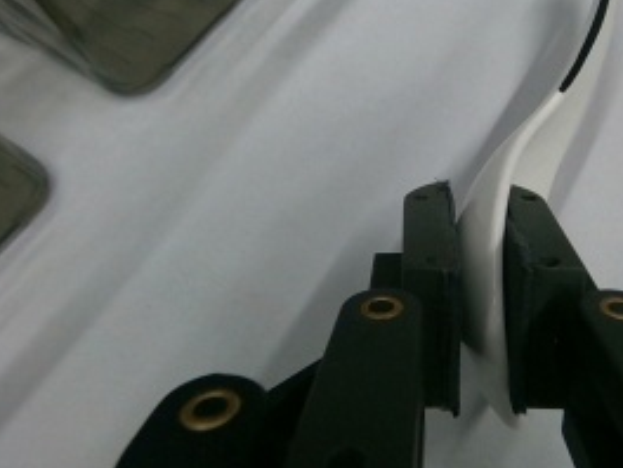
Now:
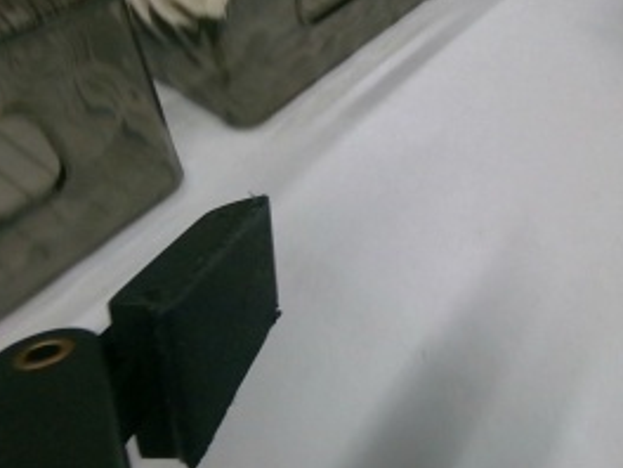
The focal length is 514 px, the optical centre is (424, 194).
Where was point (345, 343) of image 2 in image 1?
hidden
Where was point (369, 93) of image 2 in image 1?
[311, 14]
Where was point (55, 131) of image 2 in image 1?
out of view
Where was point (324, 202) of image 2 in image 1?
[254, 195]
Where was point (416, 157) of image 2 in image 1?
[382, 107]
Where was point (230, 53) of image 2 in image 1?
out of view
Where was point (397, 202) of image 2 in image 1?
[358, 182]
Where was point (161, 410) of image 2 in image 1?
on the gripper
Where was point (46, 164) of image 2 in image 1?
out of view
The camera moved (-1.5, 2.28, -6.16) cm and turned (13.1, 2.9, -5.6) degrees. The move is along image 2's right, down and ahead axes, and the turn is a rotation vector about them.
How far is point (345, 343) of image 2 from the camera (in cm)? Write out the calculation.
Same point in image 1: hidden, so can't triangulate
Depth ≈ 15.8 cm
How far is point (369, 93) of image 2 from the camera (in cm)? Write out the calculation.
Same point in image 1: (311, 14)
Lens distortion: small
With the camera's turn undone = (311, 14) rotated by (-13.1, -2.9, 5.6) degrees = (302, 126)
Disparity in x = 302 − 369 = -67 px
Pixels from centre = 302 − 424 = -122 px
Depth = (focal length × move right − pixels from centre × move ahead) / disparity = (514 × (-1.5) − (-122) × (-6.16)) / (-67) = (-771 − 751.52) / (-67) = -1522.52 / (-67) = 22.7 cm
